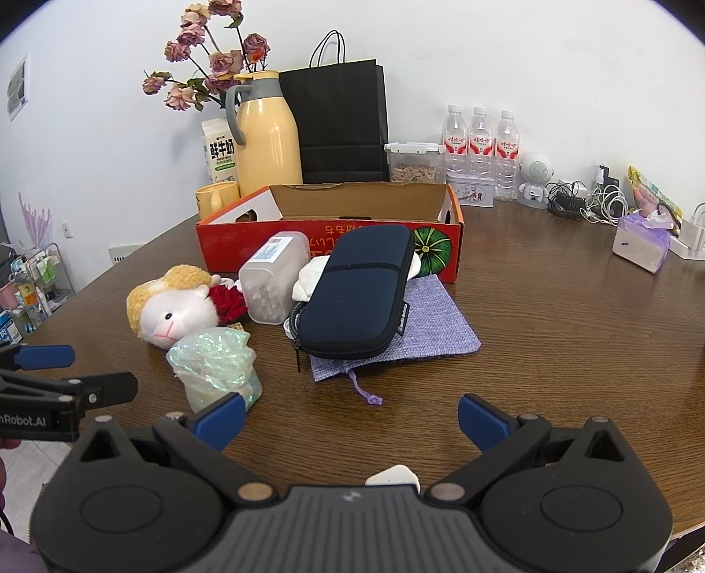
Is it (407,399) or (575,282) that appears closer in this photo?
(407,399)

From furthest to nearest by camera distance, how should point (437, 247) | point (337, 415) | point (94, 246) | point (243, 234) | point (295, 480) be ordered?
point (94, 246) > point (243, 234) > point (437, 247) > point (337, 415) > point (295, 480)

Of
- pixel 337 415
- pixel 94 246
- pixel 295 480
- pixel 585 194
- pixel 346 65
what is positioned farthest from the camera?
pixel 94 246

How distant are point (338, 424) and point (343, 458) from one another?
2.8 cm

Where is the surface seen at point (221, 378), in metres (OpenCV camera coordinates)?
(-0.084, 0.038, 0.197)

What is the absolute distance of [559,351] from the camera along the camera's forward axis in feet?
0.831

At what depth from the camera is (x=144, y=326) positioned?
0.256m

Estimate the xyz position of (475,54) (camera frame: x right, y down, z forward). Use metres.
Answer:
(0.296, -0.635, 0.556)

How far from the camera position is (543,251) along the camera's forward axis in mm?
443

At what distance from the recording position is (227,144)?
0.672 metres

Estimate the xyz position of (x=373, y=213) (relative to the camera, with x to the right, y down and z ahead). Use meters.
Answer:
(0.037, -0.186, 0.563)

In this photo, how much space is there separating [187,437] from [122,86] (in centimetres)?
138.1

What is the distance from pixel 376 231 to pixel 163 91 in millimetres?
1045

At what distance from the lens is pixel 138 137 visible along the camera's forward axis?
865mm

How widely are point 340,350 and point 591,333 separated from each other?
0.848 feet

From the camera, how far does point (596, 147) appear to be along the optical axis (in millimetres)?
585

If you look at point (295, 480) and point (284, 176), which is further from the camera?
point (284, 176)

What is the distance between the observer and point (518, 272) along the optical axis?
383 millimetres

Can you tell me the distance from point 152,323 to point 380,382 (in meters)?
0.198

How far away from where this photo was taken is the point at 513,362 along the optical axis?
24.9 cm

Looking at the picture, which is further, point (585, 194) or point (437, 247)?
point (585, 194)

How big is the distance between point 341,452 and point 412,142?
76.7 centimetres

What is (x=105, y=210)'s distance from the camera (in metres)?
1.073
